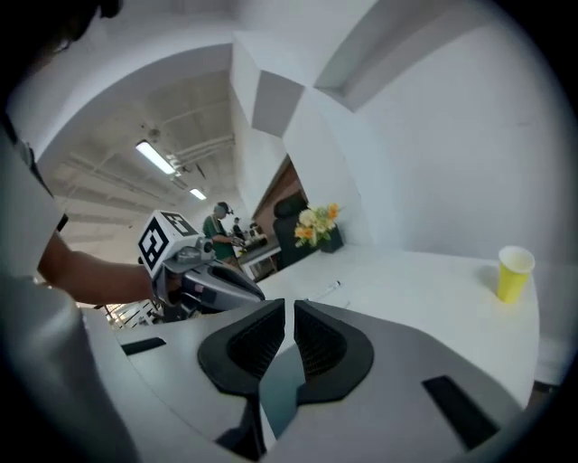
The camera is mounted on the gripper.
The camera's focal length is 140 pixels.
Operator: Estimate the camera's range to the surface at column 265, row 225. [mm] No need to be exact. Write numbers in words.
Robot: Three thousand five hundred sixty-three millimetres
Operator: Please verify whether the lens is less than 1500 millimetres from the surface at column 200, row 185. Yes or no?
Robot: No
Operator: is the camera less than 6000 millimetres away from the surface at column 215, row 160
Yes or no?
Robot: Yes
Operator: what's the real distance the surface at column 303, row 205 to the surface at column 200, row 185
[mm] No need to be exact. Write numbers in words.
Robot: Four thousand eighty-eight millimetres
